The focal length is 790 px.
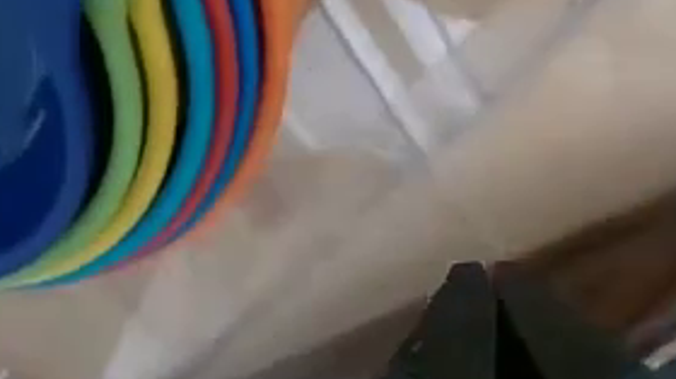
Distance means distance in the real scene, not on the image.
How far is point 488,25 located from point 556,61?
0.67 inches

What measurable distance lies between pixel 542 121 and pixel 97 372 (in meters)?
0.141

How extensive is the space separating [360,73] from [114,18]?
0.271ft

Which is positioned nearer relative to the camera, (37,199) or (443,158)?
(37,199)

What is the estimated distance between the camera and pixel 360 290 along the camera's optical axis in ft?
0.666

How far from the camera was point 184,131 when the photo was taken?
0.353ft

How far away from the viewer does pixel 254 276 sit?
0.204 meters

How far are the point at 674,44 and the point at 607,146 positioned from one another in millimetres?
27

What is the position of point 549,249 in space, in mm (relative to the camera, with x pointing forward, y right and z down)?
(191, 52, 15)

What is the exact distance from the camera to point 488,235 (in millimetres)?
190

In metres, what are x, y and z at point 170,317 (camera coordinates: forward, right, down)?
(0.215, -0.044, 0.034)

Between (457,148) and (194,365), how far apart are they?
0.098m

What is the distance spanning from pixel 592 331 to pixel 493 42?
0.315 ft

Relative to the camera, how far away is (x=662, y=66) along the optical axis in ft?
0.536

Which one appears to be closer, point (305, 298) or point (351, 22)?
point (351, 22)

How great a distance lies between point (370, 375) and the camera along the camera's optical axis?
0.218m

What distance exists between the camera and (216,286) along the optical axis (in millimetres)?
208

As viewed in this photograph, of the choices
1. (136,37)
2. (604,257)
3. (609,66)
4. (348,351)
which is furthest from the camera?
(348,351)

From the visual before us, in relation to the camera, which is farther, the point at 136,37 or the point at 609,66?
the point at 609,66

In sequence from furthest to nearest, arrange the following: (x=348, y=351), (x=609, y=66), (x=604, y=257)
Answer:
1. (x=348, y=351)
2. (x=604, y=257)
3. (x=609, y=66)

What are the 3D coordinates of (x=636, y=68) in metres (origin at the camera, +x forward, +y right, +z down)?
(0.164, 0.065, -0.026)

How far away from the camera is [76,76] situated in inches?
3.77

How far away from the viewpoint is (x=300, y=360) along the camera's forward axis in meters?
0.217
